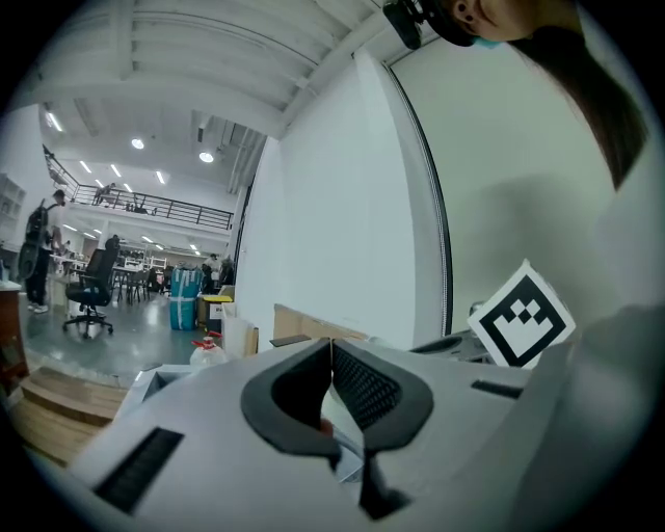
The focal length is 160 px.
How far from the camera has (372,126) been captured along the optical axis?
0.398m

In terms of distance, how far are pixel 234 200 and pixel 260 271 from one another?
21.401ft

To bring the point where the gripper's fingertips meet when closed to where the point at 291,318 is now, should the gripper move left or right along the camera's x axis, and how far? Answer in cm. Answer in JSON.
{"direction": "left", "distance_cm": 17.0}

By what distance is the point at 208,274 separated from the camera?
415.0 cm

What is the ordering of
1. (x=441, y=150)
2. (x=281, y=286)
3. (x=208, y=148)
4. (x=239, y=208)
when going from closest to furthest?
(x=441, y=150)
(x=281, y=286)
(x=208, y=148)
(x=239, y=208)

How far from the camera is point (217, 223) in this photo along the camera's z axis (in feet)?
17.402

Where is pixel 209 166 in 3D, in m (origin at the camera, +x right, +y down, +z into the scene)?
(-4.632, -3.705, 4.484)

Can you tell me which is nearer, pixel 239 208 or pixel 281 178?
pixel 281 178

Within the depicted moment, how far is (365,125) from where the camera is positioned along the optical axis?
43.0 centimetres

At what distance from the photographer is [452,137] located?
0.395 meters

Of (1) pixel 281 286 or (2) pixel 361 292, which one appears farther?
(1) pixel 281 286

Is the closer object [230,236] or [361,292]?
[361,292]

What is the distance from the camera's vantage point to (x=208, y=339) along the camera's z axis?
78.7cm

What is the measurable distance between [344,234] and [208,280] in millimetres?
5328

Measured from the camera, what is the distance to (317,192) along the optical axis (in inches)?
24.45

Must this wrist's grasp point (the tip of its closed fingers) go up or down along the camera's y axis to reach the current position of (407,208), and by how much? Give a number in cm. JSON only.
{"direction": "up", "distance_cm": 16.7}

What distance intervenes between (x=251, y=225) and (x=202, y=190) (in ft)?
18.821

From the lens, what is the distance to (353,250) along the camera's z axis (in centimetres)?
40.7

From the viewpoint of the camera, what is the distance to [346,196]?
46.2cm

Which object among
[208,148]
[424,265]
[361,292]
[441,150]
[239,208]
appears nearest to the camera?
[424,265]

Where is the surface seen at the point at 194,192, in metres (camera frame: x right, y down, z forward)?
(-5.264, -2.758, 4.596)

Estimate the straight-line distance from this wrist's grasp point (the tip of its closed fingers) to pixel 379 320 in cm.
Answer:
23.2

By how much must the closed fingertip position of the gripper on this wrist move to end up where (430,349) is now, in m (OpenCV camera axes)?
(0.113, 0.051, 0.048)

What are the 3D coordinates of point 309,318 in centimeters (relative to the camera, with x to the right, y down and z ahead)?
(-7.5, 18.5, 51.1)

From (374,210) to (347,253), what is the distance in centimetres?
13.3

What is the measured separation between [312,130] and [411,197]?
958 millimetres

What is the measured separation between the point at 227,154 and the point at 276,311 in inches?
259.49
